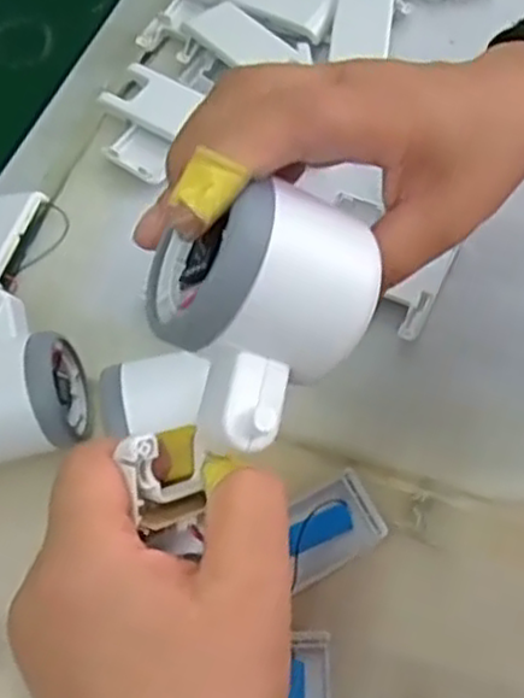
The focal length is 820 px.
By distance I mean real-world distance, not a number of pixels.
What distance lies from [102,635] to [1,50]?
47.6cm

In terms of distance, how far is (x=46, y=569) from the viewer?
22.1cm

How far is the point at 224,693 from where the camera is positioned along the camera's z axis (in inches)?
8.42

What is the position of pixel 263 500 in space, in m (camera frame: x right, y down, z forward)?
(0.001, 0.043, 0.237)

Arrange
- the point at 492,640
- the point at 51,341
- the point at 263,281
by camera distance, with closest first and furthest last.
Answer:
the point at 263,281 < the point at 492,640 < the point at 51,341

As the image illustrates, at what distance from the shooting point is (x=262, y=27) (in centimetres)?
53.6

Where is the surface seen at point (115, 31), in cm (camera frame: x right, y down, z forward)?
(-9.6, -21.3, 56.5)

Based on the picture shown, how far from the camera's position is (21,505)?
16.91 inches

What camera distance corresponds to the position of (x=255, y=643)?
22.1 cm

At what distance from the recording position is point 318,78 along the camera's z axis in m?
0.242

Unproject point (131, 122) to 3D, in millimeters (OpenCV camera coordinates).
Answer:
(-78, -141, 522)

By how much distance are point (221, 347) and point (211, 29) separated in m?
0.356

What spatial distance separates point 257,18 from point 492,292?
9.75 inches

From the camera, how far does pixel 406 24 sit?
1.813 feet

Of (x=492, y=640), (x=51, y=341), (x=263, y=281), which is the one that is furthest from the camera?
(x=51, y=341)

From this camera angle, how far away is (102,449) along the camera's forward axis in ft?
0.814

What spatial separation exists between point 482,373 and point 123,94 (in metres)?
0.292

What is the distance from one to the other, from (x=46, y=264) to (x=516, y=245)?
0.881 ft

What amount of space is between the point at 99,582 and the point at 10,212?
324 millimetres

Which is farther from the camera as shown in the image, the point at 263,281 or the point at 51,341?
the point at 51,341

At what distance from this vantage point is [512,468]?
410mm

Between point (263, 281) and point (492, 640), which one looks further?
point (492, 640)
